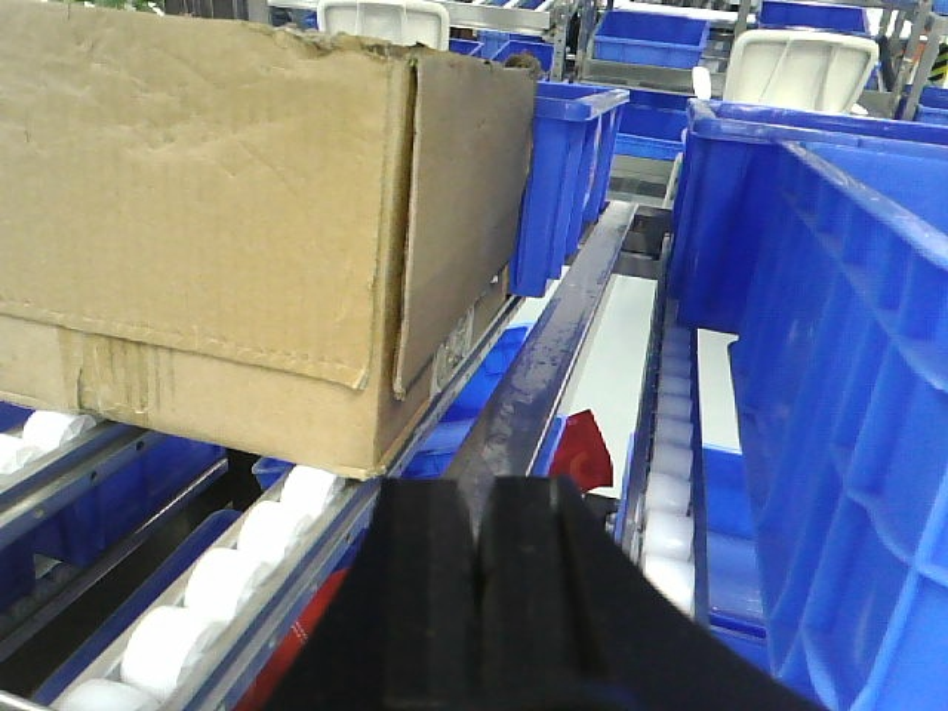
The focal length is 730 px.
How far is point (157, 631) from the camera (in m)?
0.267
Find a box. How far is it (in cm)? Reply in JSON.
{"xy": [252, 240], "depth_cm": 31.2}
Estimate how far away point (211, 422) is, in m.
0.358
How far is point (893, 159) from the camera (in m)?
0.540
